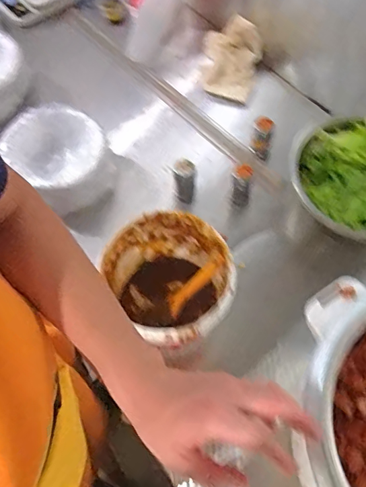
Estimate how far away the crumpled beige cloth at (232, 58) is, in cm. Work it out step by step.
Edges: (236, 13), (235, 102)
Real size ≈ 20.1 cm
Apparent size = √((236 − 235)² + (102 − 13)²) = 89 px
Focal length ≈ 440 px
Distance = focal length × real size ÷ apparent size = 440 × 20.1 ÷ 89 = 99.4 cm
